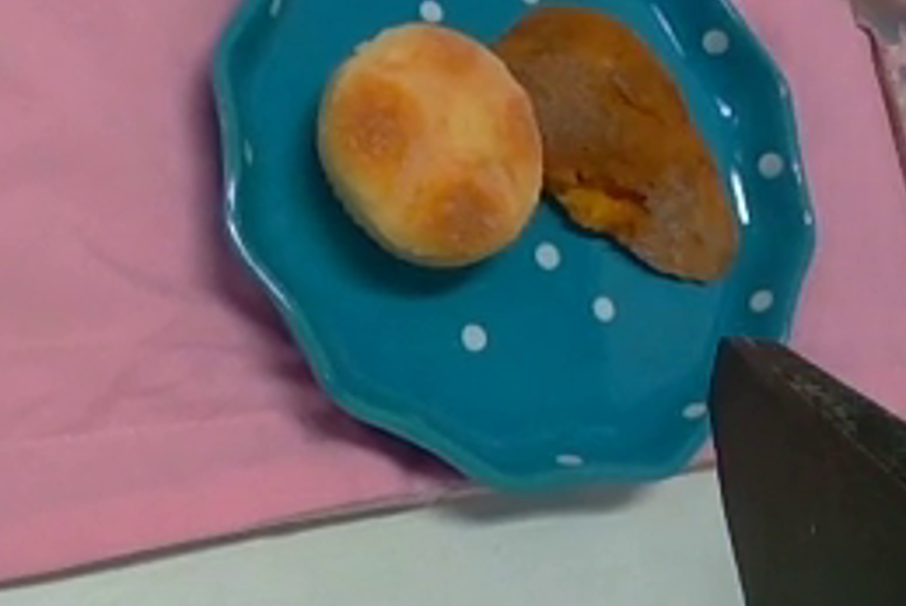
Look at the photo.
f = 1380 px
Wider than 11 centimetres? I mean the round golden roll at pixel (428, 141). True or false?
false
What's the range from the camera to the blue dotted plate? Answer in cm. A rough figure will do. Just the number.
40
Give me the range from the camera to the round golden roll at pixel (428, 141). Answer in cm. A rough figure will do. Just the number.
36
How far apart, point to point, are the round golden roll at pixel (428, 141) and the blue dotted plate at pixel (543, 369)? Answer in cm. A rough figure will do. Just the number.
8
